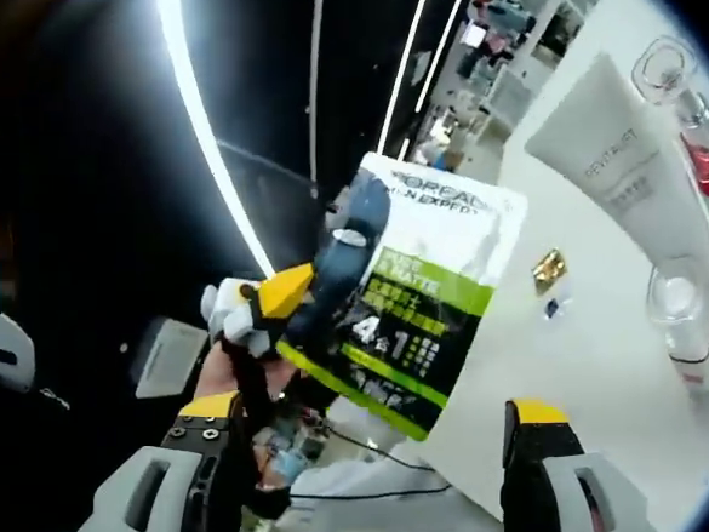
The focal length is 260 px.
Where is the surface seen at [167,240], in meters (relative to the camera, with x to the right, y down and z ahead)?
(-1.739, -0.265, 1.912)

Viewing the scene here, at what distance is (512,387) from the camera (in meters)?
0.25

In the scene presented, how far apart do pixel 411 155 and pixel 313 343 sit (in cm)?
561.6

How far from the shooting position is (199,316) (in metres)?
2.70

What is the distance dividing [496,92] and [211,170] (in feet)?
7.00

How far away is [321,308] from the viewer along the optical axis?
0.16 meters

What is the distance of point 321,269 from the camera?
0.17 meters

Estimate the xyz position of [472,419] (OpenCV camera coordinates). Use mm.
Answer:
(169, 221, 292)

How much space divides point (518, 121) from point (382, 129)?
3593mm

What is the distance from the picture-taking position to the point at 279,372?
0.727ft

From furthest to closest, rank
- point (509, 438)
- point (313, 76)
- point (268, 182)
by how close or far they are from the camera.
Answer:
point (313, 76) → point (268, 182) → point (509, 438)

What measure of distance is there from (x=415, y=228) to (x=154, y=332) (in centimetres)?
273.6

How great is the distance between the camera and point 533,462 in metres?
0.04

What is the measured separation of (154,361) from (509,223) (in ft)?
9.52

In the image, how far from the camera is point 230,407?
86mm

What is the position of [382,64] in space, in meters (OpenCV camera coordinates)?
(0.417, -3.340, 3.237)

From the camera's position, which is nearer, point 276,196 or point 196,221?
point 276,196

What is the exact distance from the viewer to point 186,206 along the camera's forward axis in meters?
1.94

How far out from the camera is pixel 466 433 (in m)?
0.28

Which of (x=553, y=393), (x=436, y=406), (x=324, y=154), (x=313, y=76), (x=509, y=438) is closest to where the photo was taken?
(x=509, y=438)

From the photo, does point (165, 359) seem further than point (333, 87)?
No

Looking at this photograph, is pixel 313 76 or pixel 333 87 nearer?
pixel 313 76

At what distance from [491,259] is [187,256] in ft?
9.06
